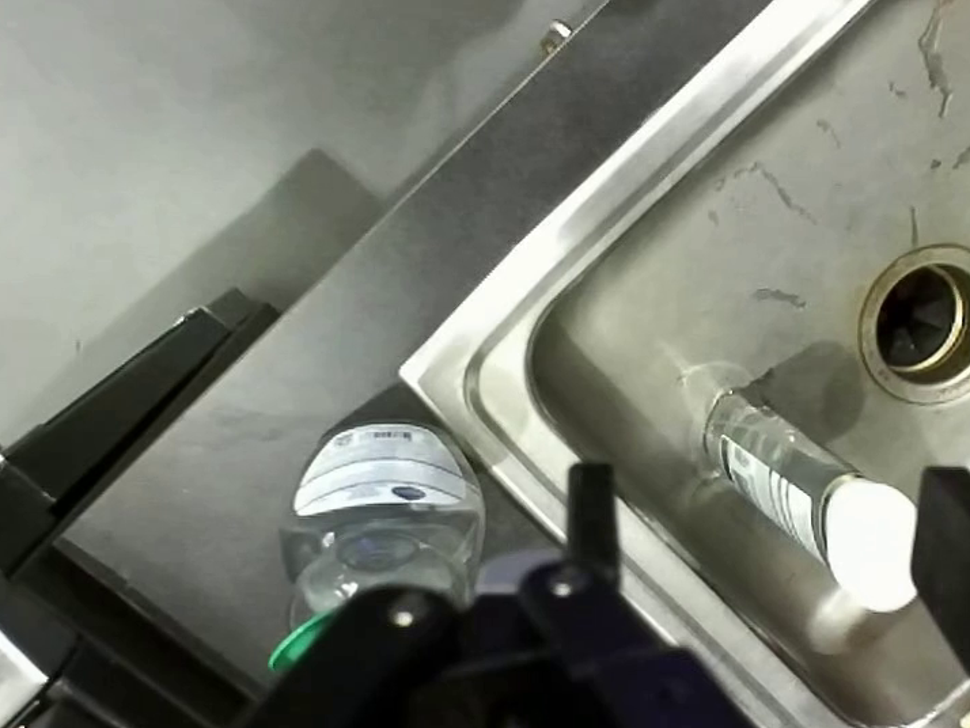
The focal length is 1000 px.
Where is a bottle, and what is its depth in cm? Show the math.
Position in the image: (385, 518)
Opposite edges: (282, 531), (482, 506)
Apparent size = √((482 - 282)² + (531 - 506)²) = 202 px
Actual size ≈ 8.6 cm
Distance = focal length · actual size / apparent size = 1000 · 8.6 / 202 = 42.6 cm
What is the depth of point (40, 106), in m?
1.27
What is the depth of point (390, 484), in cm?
42.9
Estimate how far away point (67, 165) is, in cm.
129.1
